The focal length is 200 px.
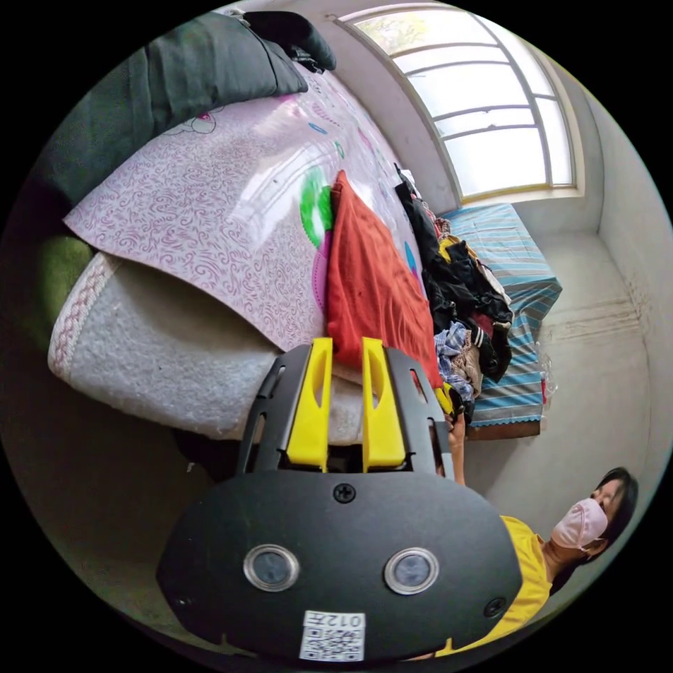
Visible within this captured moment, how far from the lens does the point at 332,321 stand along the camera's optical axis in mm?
233

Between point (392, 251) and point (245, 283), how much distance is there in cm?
38.8

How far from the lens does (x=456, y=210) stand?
7.052ft

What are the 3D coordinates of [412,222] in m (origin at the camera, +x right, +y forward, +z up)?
(0.450, 1.020, 0.681)

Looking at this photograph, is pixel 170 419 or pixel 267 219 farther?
pixel 267 219

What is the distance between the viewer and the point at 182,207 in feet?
0.325

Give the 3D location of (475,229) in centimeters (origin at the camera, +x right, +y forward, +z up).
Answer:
(165.7, 183.0, 129.7)

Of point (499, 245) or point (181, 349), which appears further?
point (499, 245)

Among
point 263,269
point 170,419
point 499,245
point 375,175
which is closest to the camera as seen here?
point 170,419

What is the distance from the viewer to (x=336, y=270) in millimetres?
247

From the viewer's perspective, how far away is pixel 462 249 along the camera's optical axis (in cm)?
112.7

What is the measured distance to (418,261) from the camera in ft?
3.029

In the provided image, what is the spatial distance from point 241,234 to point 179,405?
0.417 ft

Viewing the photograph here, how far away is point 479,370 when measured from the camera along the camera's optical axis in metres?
0.944

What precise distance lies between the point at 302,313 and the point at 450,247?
1.352 metres

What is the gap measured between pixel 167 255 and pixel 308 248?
164 millimetres

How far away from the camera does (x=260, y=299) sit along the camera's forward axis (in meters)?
0.143

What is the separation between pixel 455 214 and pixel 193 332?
3118 millimetres

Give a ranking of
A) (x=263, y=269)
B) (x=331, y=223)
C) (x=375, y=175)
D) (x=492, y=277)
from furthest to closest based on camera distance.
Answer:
(x=492, y=277), (x=375, y=175), (x=331, y=223), (x=263, y=269)

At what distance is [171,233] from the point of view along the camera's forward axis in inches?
3.59

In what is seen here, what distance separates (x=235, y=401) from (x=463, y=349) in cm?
102.8

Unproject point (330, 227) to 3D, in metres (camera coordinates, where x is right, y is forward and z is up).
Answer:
(-0.008, 0.273, 0.164)

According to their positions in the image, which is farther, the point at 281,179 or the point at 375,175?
the point at 375,175
